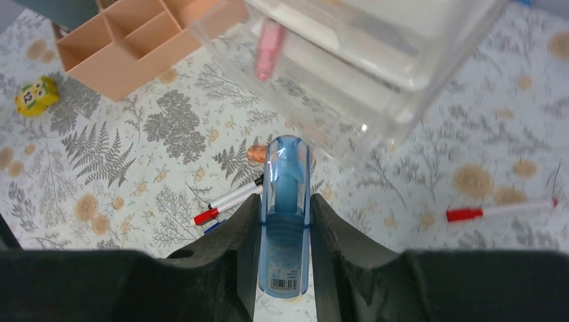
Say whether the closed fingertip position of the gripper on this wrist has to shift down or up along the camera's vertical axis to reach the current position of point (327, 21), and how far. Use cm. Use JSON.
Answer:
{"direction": "up", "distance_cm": 13.8}

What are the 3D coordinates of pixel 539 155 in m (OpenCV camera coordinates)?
(0.279, -0.009, 0.316)

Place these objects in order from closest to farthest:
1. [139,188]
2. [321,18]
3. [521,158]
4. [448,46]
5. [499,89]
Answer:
[448,46]
[321,18]
[521,158]
[499,89]
[139,188]

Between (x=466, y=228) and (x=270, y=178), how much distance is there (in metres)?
0.27

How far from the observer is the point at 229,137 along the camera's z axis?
411 mm

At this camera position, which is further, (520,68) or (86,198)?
(86,198)

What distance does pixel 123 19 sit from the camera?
0.43m

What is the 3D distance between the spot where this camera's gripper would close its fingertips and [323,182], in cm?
21.9

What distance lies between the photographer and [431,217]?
325 mm

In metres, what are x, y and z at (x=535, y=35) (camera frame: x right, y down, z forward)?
(0.305, -0.158, 0.352)

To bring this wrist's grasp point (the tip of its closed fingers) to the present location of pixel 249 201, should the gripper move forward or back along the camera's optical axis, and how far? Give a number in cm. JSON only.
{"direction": "back", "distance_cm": 2.1}

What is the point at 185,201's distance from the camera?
1.311 ft

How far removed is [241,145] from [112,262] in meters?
0.38

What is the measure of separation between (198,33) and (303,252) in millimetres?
411

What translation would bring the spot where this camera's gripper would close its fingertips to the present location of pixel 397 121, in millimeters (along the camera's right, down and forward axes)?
(113, -61, 144)

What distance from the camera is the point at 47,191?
1.510ft

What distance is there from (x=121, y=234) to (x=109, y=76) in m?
0.23

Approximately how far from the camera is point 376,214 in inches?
13.35

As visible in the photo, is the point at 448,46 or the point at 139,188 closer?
the point at 448,46

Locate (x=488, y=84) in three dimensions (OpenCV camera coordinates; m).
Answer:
(0.245, -0.097, 0.349)

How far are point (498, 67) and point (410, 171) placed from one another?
0.558 feet

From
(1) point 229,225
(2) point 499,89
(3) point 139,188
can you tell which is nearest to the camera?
(1) point 229,225

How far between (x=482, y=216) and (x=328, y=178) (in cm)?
17.2

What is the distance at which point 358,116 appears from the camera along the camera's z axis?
34.6 cm

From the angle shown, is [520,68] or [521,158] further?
[520,68]

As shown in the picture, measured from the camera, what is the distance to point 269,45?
0.33 metres

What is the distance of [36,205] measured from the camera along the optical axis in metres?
0.46
